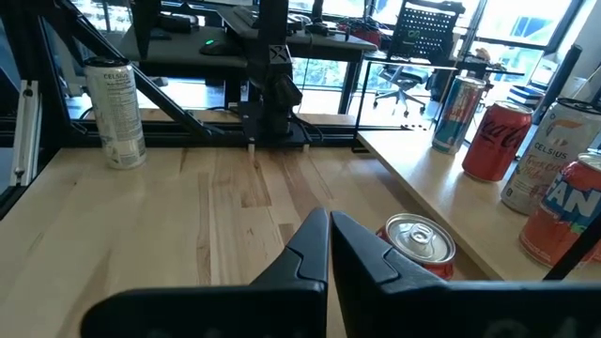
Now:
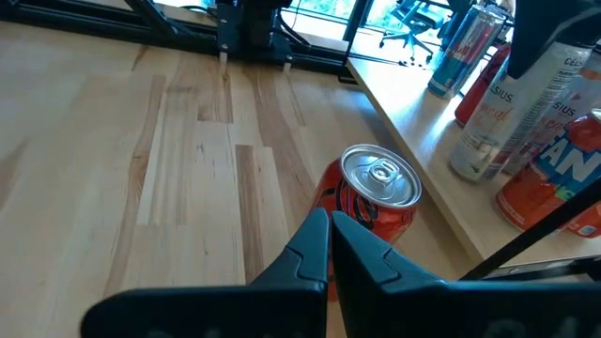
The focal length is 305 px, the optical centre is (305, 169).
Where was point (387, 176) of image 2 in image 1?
[425, 238]
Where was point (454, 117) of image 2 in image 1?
[462, 170]
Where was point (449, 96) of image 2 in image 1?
[453, 151]
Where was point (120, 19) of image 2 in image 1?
[165, 130]
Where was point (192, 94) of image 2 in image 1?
[232, 185]
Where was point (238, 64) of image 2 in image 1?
[265, 151]
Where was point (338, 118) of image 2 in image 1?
[360, 186]
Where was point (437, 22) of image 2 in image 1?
[422, 77]
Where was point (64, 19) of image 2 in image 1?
hidden
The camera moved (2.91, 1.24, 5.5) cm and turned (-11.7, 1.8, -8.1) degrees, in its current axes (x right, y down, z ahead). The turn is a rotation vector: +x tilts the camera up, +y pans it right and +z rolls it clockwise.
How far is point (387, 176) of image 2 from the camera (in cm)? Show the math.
Same point in image 1: (425, 238)
Lens distortion: small
Without the rotation = (425, 238) rotated by (11.7, -1.8, 8.1) degrees = (405, 189)
Disparity in x = 405 - 387 = 18 px
Pixels from centre = 405 - 305 = 100 px
Depth = (focal length × move right - pixels from centre × move ahead) / disparity = (305 × 2.91 - 100 × 5.5) / 18 = (887.55 - 550) / 18 = 337.55 / 18 = 18.8 cm
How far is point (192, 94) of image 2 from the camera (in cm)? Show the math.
Same point in image 1: (232, 185)
Lens distortion: small
Without the rotation = (232, 185) rotated by (11.7, -1.8, 8.1) degrees = (224, 111)
Disparity in x = 224 - 192 = 32 px
Pixels from centre = 224 - 305 = -81 px
Depth = (focal length × move right - pixels from centre × move ahead) / disparity = (305 × 2.91 - (-81) × 5.5) / 32 = (887.55 - (-445.5)) / 32 = 1333.05 / 32 = 41.7 cm
